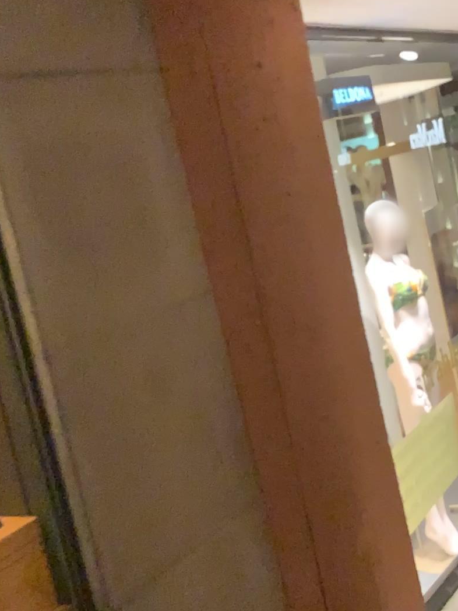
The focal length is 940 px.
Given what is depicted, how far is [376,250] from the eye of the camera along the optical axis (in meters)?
4.56

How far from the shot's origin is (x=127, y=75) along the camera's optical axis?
1.94 m

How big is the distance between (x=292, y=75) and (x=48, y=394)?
121cm

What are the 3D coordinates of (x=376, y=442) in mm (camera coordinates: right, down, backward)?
(414, 385, -2636)

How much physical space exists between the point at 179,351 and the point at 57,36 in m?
0.69

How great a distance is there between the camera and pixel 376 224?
454 centimetres

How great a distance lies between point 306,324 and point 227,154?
0.51 m

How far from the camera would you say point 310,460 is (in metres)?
2.38

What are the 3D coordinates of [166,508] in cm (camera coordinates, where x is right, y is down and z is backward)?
(-13, 41, -191)

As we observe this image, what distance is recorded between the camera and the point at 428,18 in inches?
146

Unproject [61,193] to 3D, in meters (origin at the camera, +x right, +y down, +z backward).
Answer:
(-0.31, -0.21, -1.76)

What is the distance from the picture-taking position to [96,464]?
1744 millimetres

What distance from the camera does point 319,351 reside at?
2.47 metres

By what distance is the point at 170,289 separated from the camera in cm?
200

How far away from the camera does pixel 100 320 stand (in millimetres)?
1798
